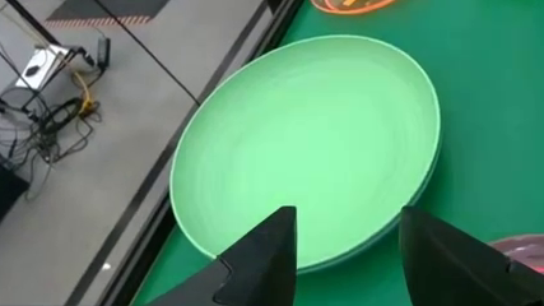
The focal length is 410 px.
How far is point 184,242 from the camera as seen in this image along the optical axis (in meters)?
0.406

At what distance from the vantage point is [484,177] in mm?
310

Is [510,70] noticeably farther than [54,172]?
No

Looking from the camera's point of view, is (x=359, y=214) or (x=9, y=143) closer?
(x=359, y=214)

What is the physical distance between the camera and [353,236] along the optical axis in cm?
30.2

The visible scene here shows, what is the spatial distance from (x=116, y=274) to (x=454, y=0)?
0.457 metres

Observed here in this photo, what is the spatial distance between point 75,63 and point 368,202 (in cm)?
294.6

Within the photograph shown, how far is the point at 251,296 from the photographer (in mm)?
62

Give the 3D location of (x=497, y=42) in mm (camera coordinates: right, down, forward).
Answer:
(224, -109, 389)

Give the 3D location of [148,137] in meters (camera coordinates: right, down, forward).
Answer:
(-0.598, -0.077, 2.087)

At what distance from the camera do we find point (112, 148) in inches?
84.56

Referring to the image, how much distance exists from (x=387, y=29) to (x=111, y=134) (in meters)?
2.005

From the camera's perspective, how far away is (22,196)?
2211 mm

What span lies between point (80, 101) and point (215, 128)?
93.05 inches

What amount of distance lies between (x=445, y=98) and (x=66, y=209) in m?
1.981

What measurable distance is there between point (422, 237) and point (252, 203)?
298 mm

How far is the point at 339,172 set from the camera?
363 millimetres

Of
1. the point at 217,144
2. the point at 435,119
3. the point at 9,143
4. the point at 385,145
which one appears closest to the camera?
the point at 435,119

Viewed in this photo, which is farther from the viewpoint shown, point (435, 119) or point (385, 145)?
point (385, 145)

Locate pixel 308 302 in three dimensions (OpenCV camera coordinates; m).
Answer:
(0.029, 0.115, 0.313)

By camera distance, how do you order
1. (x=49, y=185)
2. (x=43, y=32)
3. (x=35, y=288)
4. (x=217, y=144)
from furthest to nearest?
1. (x=43, y=32)
2. (x=49, y=185)
3. (x=35, y=288)
4. (x=217, y=144)

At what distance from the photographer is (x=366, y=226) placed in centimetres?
30.3

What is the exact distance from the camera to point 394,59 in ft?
1.219
